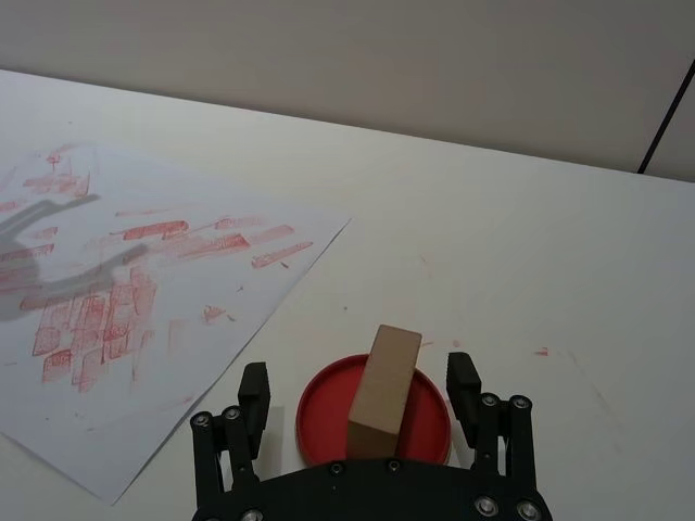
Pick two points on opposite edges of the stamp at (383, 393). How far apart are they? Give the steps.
Real span ≈ 1.7 cm
Opposite edges: (357, 387), (406, 399)
Span in pixels = √((406 − 357)² + (399 − 387)²) = 50 px
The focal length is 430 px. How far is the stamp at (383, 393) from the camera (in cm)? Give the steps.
Distance from the camera = focal length × real span / span in pixels = 430 × 1.7 / 50 = 14.6 cm
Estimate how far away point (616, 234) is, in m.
0.291
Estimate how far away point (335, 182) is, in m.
0.333
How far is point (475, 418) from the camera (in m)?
0.150
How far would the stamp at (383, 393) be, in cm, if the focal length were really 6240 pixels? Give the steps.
Distance from the camera = focal length × real span / span in pixels = 6240 × 1.7 / 50 = 212.2 cm
